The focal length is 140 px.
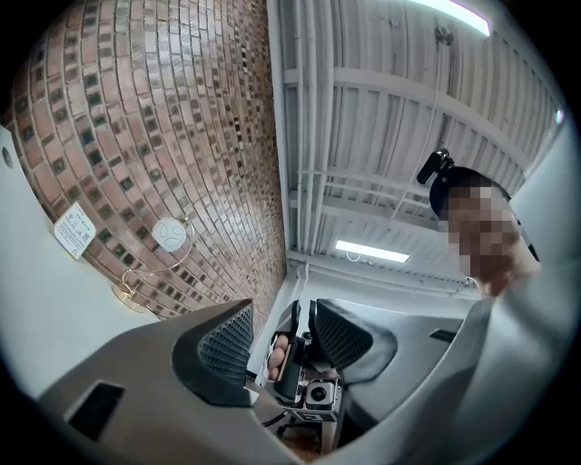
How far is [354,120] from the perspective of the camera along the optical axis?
1312mm

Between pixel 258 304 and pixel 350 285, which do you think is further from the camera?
pixel 350 285

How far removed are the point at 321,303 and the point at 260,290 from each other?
1.96m

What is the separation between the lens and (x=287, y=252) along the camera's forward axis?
2.79 metres

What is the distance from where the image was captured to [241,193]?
998 millimetres

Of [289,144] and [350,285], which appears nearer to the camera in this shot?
[289,144]

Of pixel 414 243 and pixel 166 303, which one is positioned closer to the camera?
pixel 166 303

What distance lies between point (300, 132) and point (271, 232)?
1.23m

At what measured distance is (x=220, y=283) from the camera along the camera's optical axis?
0.97 meters

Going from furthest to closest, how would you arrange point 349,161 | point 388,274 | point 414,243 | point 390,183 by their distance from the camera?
point 388,274
point 414,243
point 349,161
point 390,183

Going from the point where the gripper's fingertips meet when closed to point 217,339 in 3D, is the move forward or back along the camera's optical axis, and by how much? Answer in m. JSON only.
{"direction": "back", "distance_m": 0.057}

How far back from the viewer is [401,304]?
97.66 inches

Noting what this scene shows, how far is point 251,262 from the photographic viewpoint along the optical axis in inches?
56.41

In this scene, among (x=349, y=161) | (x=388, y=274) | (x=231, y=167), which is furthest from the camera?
(x=388, y=274)

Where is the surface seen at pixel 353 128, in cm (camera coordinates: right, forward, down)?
(83.1, 138.4, -126.6)

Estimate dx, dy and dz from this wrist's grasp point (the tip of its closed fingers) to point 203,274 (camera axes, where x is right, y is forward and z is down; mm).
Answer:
(-547, 682, 239)

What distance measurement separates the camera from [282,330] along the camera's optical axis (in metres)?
0.14

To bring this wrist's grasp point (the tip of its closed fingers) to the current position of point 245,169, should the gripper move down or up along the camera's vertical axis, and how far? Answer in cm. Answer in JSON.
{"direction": "up", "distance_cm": 51.2}

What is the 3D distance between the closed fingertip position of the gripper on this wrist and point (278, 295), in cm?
320.7

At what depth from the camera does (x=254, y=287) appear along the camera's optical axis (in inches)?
64.27

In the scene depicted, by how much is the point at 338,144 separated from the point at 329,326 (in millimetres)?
2039

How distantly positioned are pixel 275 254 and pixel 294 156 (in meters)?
1.52

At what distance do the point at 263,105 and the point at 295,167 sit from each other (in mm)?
1136

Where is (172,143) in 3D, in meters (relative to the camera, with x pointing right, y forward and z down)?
(-0.490, 0.425, -0.368)

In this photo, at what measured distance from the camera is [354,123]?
1.34 m

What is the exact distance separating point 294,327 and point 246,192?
1066mm

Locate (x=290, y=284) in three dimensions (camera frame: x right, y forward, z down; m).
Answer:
(0.075, 3.134, 1.306)
